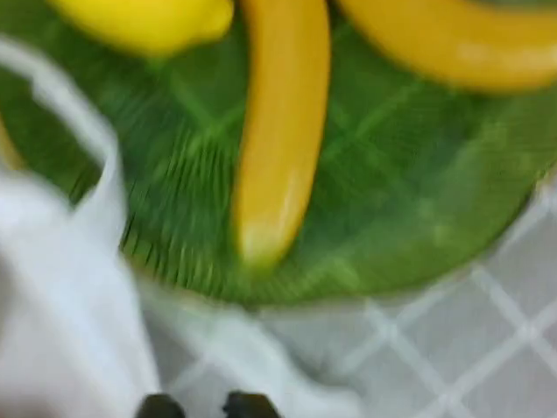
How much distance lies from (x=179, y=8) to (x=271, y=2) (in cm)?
4.2

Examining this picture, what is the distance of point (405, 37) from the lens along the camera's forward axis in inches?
13.30

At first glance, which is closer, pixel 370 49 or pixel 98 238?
pixel 98 238

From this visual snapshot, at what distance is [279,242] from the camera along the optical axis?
0.322 meters

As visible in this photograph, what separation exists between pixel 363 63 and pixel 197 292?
5.10 inches

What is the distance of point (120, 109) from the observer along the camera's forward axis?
1.119ft

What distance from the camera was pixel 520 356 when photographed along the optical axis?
370 mm

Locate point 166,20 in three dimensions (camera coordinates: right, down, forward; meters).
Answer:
(-0.044, -0.073, 0.311)

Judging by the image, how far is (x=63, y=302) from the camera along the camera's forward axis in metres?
0.280

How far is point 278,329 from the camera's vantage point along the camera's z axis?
0.358 m

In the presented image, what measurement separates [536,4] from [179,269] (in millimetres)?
184

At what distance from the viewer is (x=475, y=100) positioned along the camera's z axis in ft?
1.170

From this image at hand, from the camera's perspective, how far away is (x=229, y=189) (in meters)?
0.334

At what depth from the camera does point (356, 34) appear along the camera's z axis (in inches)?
14.21

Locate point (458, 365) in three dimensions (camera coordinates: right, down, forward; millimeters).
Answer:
(81, 72, 368)

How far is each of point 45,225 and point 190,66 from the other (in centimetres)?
11.7

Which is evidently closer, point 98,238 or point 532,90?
point 98,238

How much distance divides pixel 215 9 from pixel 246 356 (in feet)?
0.476

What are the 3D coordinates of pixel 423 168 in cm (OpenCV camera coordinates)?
(6.2, -1.7, 35.3)

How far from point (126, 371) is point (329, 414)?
0.105 meters

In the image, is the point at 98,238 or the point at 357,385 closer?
the point at 98,238
